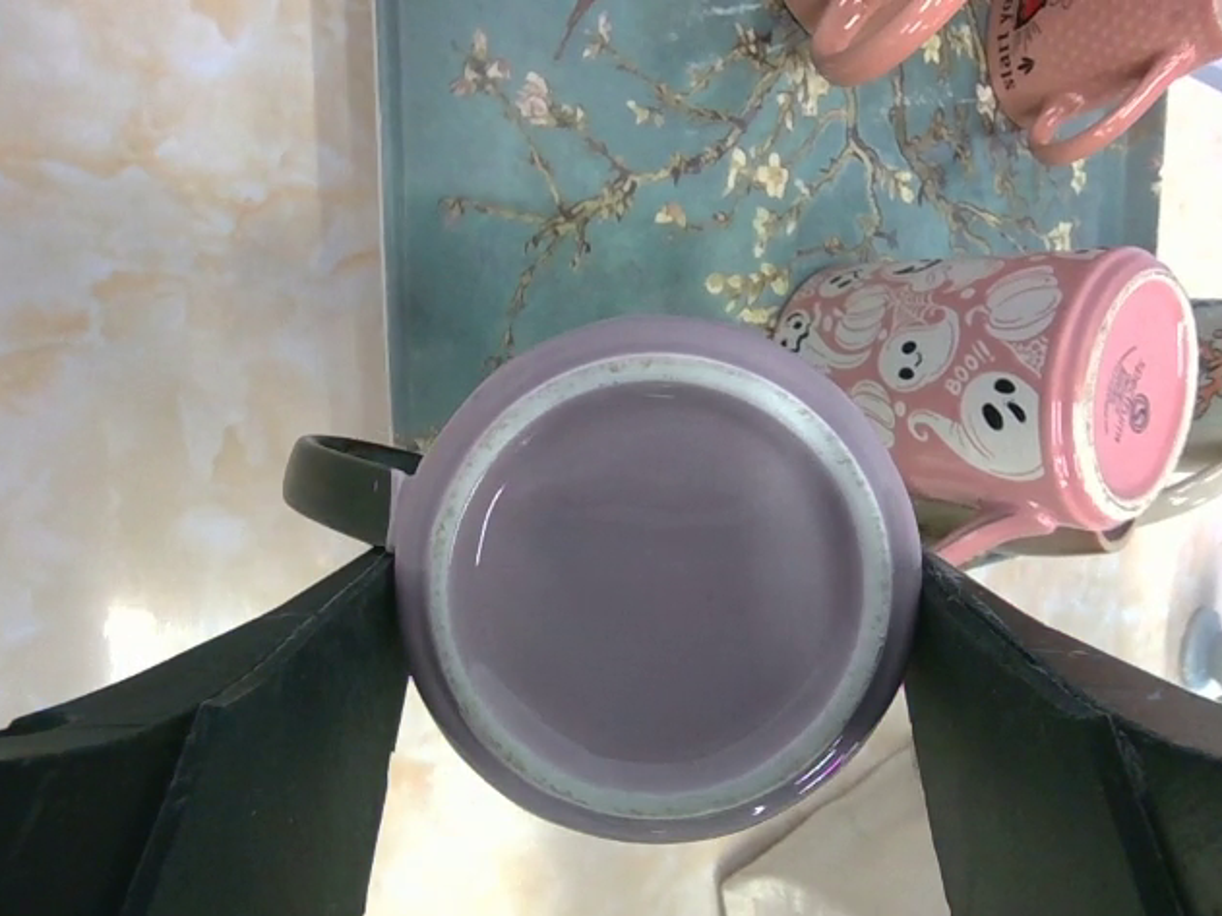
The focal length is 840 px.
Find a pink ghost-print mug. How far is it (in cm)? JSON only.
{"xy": [1011, 363], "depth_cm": 23.8}
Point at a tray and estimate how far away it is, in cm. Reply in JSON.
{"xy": [641, 173], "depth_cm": 27.4}
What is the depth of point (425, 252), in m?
0.23
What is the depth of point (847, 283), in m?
0.30
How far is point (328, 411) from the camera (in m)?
0.23
